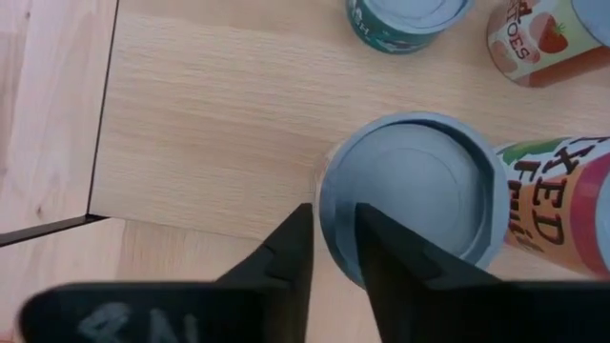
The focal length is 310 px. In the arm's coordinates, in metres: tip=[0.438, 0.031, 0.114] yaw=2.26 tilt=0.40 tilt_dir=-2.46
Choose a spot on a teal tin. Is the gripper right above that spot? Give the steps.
Teal tin: at (396, 25)
Spot straight below the gripper: (334, 225)
Gap right in the image ≈ 0.037 m
Gap up in the image ≈ 0.095 m
Image right, in the arm's axes = (cos(yaw), sin(yaw)) = (cos(2.26), sin(2.26)) = (-0.636, 0.772)
Image up, in the arm's axes = (-sin(yaw), cos(yaw)) = (-0.772, -0.636)
Move = gap right × image right + gap up × image up = 0.037 × (-0.636, 0.772) + 0.095 × (-0.772, -0.636) = (-0.097, -0.032) m
New position = tip + move = (0.438, 0.031) + (-0.097, -0.032) = (0.341, -0.001) m
Length of the move = √((-0.097)² + (-0.032)²) = 0.102 m
Lined up (within 0.02 m)? 0.102 ≥ 0.02, so no
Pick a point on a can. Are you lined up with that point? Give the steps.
Can: at (558, 168)
Spot straight below the gripper: (334, 225)
Gap right in the image ≈ 0.095 m
Gap up in the image ≈ 0.021 m
Image right, in the arm's axes = (cos(yaw), sin(yaw)) = (cos(2.26), sin(2.26)) = (-0.636, 0.772)
Image up, in the arm's axes = (-sin(yaw), cos(yaw)) = (-0.772, -0.636)
Move = gap right × image right + gap up × image up = 0.095 × (-0.636, 0.772) + 0.021 × (-0.772, -0.636) = (-0.077, 0.060) m
New position = tip + move = (0.438, 0.031) + (-0.077, 0.060) = (0.361, 0.091) m
Length of the move = √((-0.077)² + 0.060²) = 0.098 m
Lined up (within 0.02 m)? 0.098 ≥ 0.02, so no
